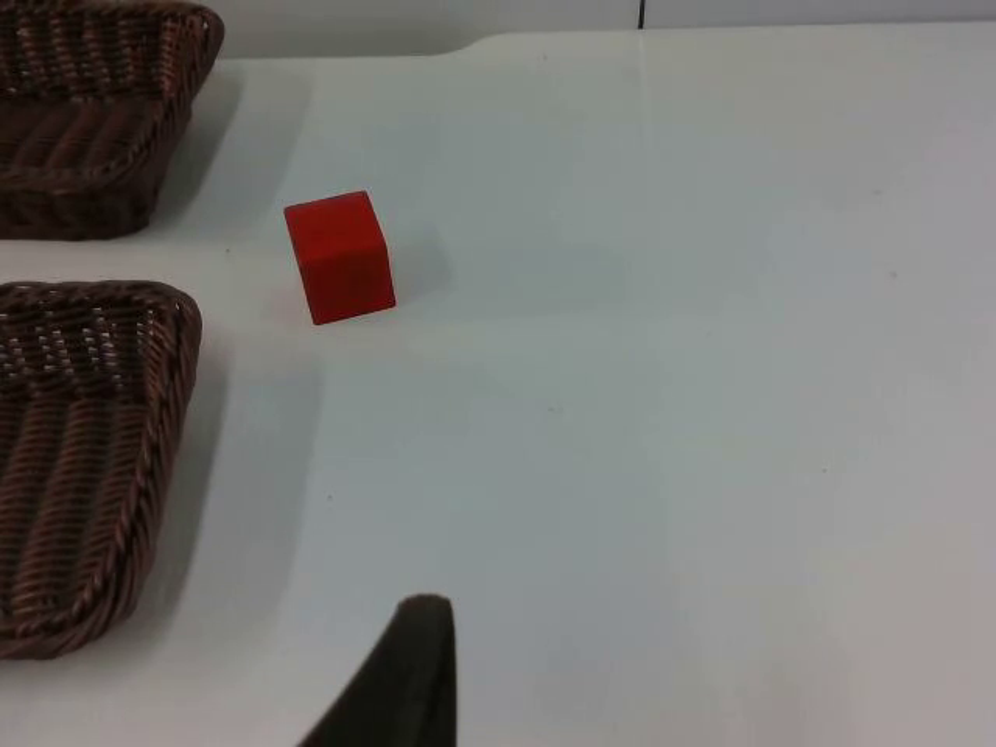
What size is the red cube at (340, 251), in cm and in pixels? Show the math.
Physical size ~ 6.8 cm
Edge pixels: (327, 198), (357, 316)
Size in the image = sqrt((357 - 327)**2 + (316 - 198)**2) = 122 px
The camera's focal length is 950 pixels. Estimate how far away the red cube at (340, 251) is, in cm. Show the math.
Depth = focal length * physical size / size in the image = 950 * 6.8 / 122 = 53.0 cm
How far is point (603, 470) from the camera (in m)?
0.47
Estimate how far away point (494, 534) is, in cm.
45.0
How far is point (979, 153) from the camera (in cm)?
62.1
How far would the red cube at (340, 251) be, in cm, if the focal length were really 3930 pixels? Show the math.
Depth = focal length * physical size / size in the image = 3930 * 6.8 / 122 = 219.0 cm
